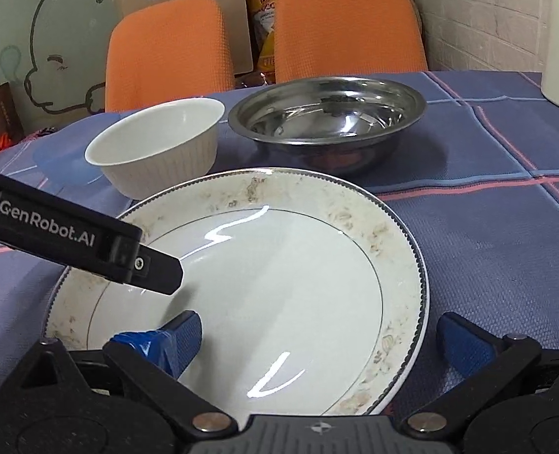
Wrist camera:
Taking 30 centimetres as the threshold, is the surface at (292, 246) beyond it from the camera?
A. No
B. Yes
A. No
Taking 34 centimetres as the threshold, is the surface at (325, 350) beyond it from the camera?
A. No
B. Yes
A. No
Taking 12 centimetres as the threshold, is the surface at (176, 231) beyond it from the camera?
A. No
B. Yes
B. Yes
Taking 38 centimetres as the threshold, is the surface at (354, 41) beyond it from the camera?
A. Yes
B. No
A. Yes
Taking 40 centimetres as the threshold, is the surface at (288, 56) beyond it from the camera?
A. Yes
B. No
A. Yes
